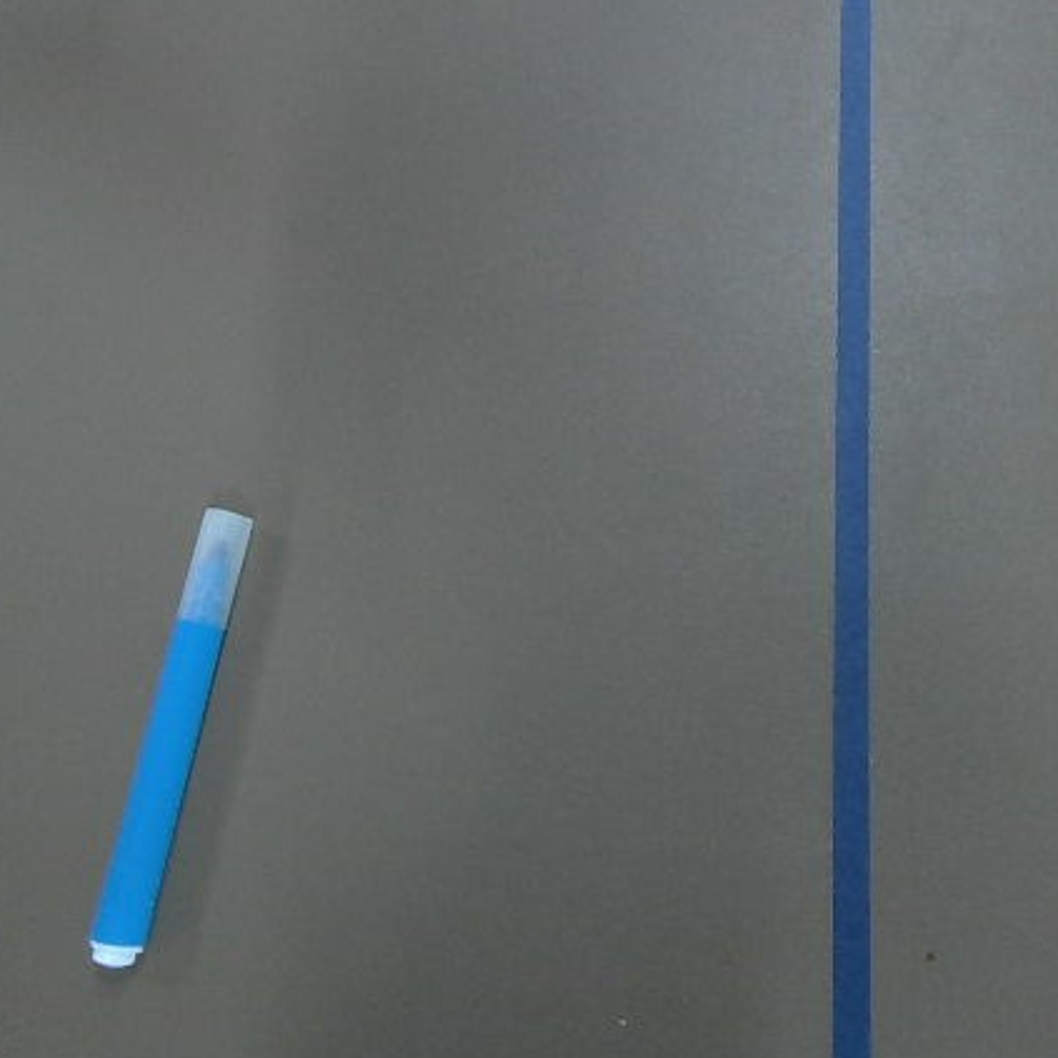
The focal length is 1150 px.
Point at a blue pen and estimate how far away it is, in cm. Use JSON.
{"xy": [121, 929], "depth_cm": 32.5}
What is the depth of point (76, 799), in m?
0.348
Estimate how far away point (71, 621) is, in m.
0.365
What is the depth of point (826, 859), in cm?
32.1
